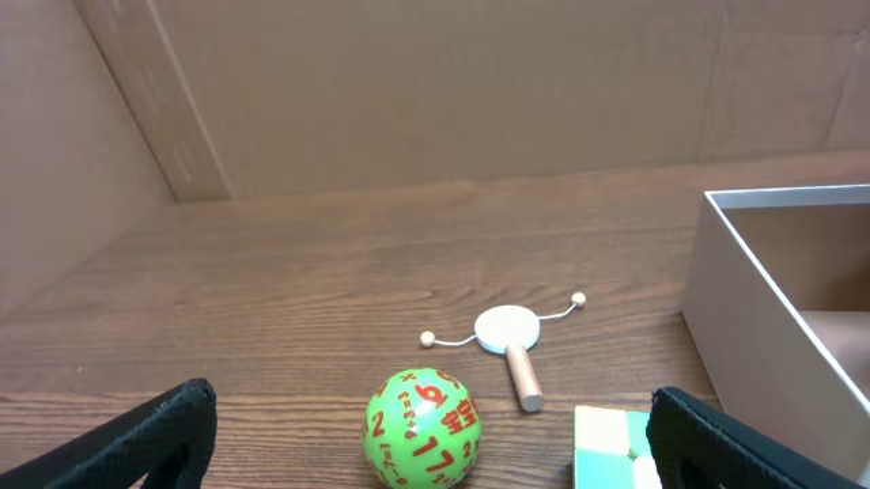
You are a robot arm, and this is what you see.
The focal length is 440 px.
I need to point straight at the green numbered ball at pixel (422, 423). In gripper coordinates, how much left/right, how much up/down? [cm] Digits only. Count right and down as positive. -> (-0.6, 10.2)
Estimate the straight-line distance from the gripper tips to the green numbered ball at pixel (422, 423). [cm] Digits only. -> 13.4
